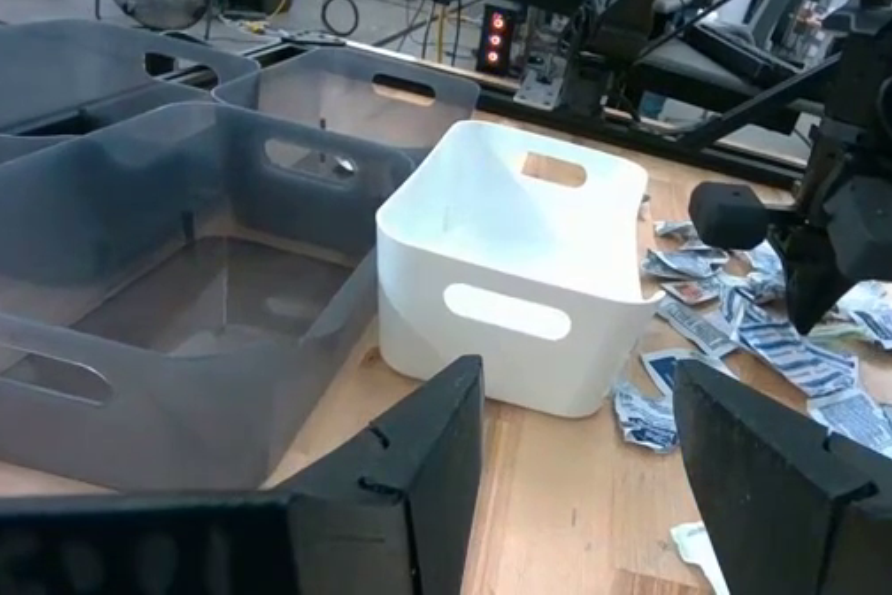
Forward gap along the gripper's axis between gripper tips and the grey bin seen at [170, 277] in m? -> 0.231 meters
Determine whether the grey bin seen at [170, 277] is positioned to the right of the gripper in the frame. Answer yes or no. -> no
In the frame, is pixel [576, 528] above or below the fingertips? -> below
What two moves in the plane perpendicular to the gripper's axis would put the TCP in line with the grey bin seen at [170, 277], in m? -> 0.233 meters to the left and 0.061 meters down
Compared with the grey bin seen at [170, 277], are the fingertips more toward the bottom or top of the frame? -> bottom
